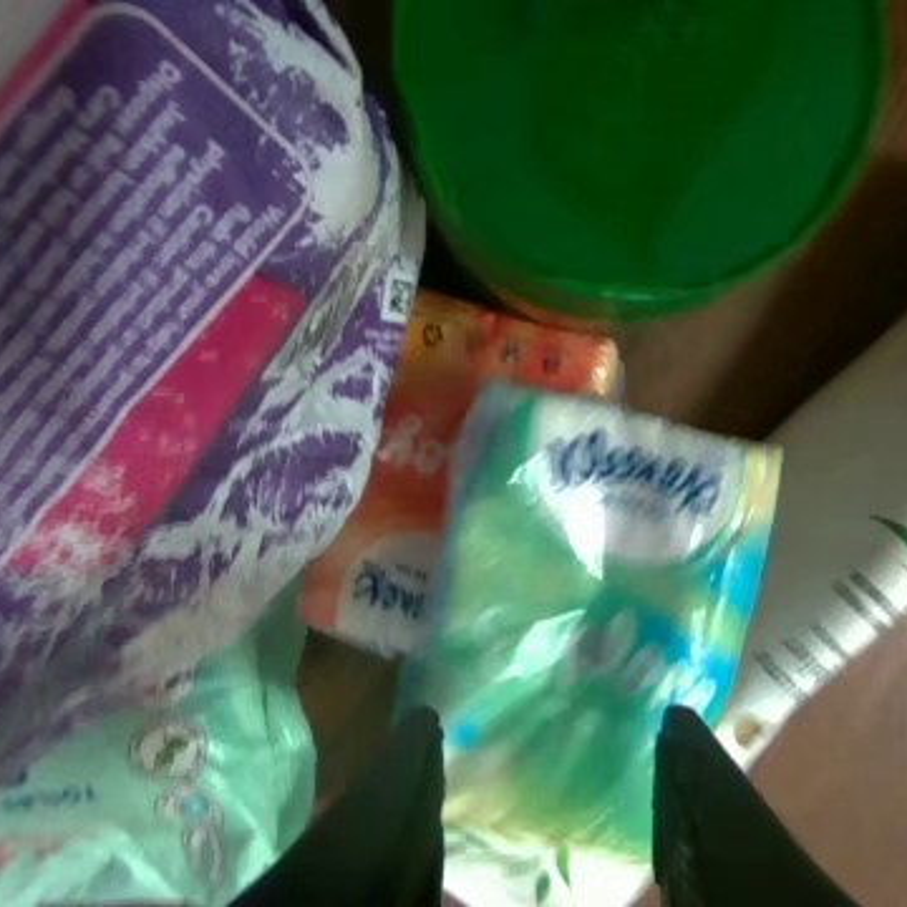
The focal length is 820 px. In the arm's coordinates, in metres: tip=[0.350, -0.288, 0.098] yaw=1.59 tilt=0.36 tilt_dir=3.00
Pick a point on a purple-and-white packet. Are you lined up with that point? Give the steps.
Purple-and-white packet: pixel (84, 210)
Spot straight below the gripper: (527, 656)
Error right in the picture ≈ -0.037 m
Error up in the picture ≈ 0.057 m
Picture right, in the arm's axes = (cos(yaw), sin(yaw)) = (cos(1.59), sin(1.59)) = (-0.019, 1.000)
Picture up, in the arm's axes = (-sin(yaw), cos(yaw)) = (-1.000, -0.019)
Move = error right × picture right + error up × picture up = -0.037 × (-0.019, 1.000) + 0.057 × (-1.000, -0.019) = (-0.056, -0.038) m
Goal = tip + move = (0.350, -0.288) + (-0.056, -0.038) = (0.294, -0.326) m
Length of the move = √((-0.056)² + (-0.038)²) = 0.068 m
Lined up (within 0.02 m)? 0.068 ≥ 0.02, so no
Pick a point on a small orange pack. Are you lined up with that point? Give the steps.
Small orange pack: pixel (472, 343)
Spot straight below the gripper: (527, 656)
Error right in the picture ≈ -0.009 m
Error up in the picture ≈ 0.051 m
Picture right, in the arm's axes = (cos(yaw), sin(yaw)) = (cos(1.59), sin(1.59)) = (-0.019, 1.000)
Picture up, in the arm's axes = (-sin(yaw), cos(yaw)) = (-1.000, -0.019)
Move = error right × picture right + error up × picture up = -0.009 × (-0.019, 1.000) + 0.051 × (-1.000, -0.019) = (-0.051, -0.010) m
Goal = tip + move = (0.350, -0.288) + (-0.051, -0.010) = (0.299, -0.298) m
Length of the move = √((-0.051)² + (-0.010)²) = 0.052 m
Lined up (within 0.02 m)? 0.052 ≥ 0.02, so no
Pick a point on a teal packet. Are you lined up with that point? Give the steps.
Teal packet: pixel (610, 502)
Spot straight below the gripper: (527, 656)
Error right in the picture ≈ 0.013 m
Error up in the picture ≈ 0.025 m
Picture right, in the arm's axes = (cos(yaw), sin(yaw)) = (cos(1.59), sin(1.59)) = (-0.019, 1.000)
Picture up, in the arm's axes = (-sin(yaw), cos(yaw)) = (-1.000, -0.019)
Move = error right × picture right + error up × picture up = 0.013 × (-0.019, 1.000) + 0.025 × (-1.000, -0.019) = (-0.025, 0.013) m
Goal = tip + move = (0.350, -0.288) + (-0.025, 0.013) = (0.325, -0.275) m
Length of the move = √((-0.025)² + 0.013²) = 0.028 m
Lined up (within 0.02 m)? 0.028 ≥ 0.02, so no
